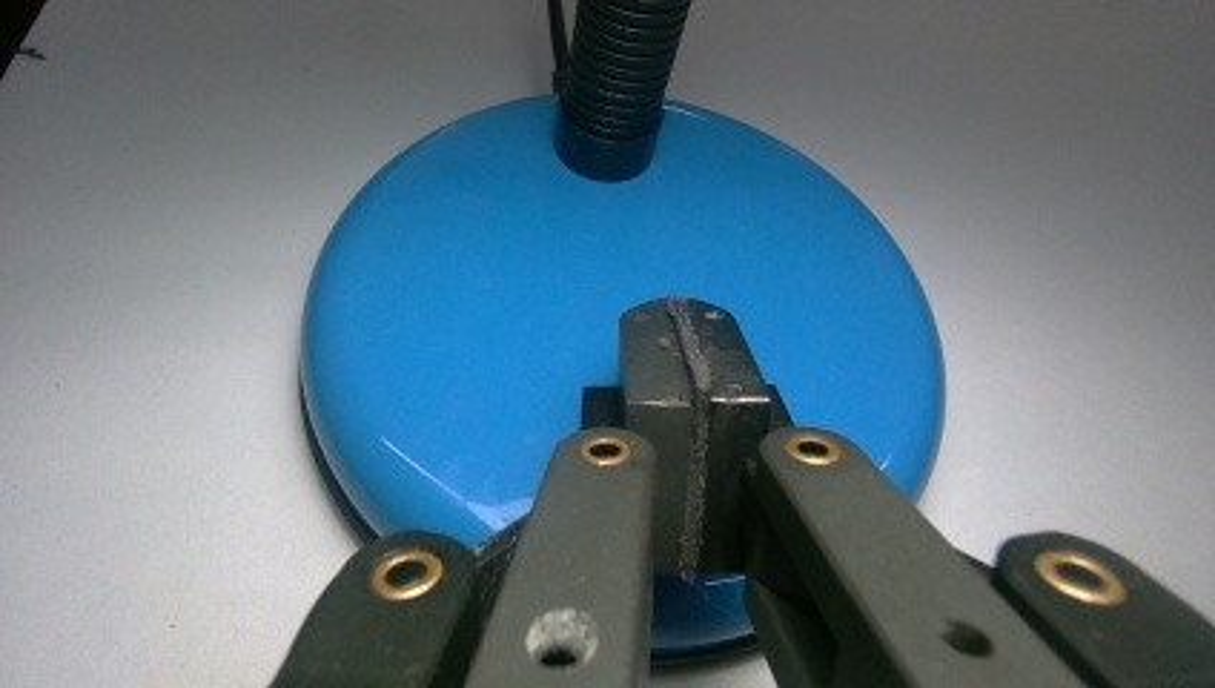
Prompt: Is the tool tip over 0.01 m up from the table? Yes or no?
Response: Yes

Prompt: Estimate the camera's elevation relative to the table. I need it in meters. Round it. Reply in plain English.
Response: The camera is at 0.12 m.

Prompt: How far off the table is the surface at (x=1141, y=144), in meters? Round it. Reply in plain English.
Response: Its height is 0.00 m.

